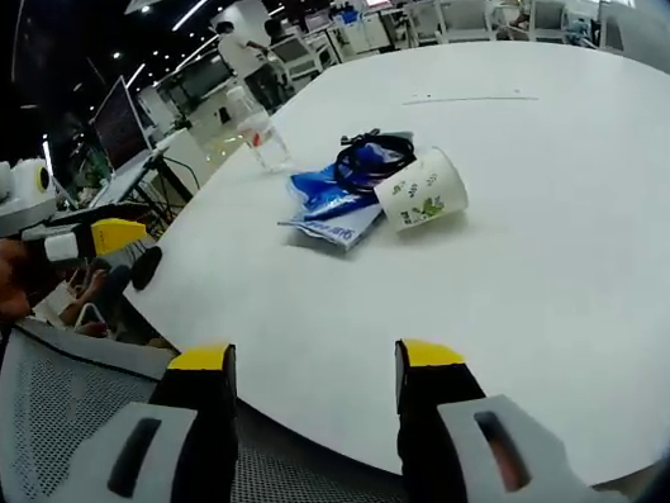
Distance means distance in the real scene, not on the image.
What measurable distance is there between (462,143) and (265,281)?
0.328 meters

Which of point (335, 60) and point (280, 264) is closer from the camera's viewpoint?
point (280, 264)

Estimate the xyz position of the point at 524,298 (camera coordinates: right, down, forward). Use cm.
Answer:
(15.9, 4.2, 18.0)

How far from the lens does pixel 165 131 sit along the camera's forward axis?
14.569 feet

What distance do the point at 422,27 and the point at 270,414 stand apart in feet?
10.886

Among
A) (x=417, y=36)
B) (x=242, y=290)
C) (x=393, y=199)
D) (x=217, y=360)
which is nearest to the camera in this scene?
(x=217, y=360)

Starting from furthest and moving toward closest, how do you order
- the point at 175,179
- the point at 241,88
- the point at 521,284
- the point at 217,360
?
the point at 175,179, the point at 241,88, the point at 521,284, the point at 217,360

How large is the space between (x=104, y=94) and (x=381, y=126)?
5905 millimetres

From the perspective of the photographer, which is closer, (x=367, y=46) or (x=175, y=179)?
(x=175, y=179)

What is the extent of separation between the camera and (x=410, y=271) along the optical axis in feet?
0.800

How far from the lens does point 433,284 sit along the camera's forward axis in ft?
0.743

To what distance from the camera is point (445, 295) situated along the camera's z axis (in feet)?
0.704

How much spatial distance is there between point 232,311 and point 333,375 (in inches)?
6.02

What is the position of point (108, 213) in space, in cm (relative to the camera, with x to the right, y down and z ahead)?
(-25.0, -3.8, 21.6)

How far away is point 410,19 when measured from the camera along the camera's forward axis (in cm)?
197.0

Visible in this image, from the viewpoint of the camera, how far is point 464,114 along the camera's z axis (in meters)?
0.378

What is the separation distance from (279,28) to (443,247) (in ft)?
10.209

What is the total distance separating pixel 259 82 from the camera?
10.171 feet

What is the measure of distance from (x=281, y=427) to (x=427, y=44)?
3.214m

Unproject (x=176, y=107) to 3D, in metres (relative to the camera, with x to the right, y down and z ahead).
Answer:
(-3.337, -3.049, 4.349)

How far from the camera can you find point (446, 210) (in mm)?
241

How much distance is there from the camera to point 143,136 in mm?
508
